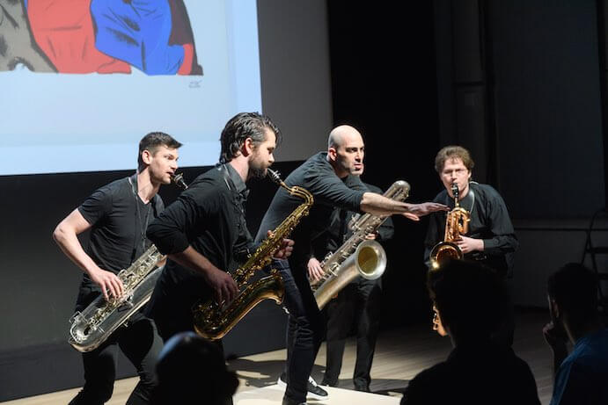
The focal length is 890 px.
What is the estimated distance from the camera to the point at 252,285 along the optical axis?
4043mm

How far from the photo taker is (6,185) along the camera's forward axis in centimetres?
582

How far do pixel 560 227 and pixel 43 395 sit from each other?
16.0 feet

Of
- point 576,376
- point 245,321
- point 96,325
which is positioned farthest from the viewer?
point 245,321

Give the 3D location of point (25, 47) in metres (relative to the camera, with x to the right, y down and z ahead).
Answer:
(-1.75, -0.98, 5.63)

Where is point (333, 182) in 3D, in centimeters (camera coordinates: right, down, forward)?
(15, -10, 458)

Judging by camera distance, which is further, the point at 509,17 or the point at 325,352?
the point at 509,17

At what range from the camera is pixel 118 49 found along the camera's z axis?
19.6 ft

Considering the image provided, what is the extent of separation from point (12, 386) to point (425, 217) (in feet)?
13.5

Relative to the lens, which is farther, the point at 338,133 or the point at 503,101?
the point at 503,101

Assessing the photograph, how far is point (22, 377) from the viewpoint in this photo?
5.83m

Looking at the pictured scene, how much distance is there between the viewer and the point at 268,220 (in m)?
4.82

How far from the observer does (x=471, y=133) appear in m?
8.49

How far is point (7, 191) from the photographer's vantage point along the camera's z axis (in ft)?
19.1

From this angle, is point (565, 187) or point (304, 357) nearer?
point (304, 357)

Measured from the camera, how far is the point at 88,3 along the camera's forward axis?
587 cm

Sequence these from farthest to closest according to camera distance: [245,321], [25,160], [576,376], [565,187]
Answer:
[565,187] → [245,321] → [25,160] → [576,376]

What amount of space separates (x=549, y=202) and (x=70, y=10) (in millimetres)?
5074

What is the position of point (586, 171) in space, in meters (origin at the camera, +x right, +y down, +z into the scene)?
(2.68, -0.29, 8.46)

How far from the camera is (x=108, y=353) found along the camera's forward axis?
13.4 ft

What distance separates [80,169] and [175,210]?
2.58 m

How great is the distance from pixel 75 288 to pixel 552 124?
16.0ft

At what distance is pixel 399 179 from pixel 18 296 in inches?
138
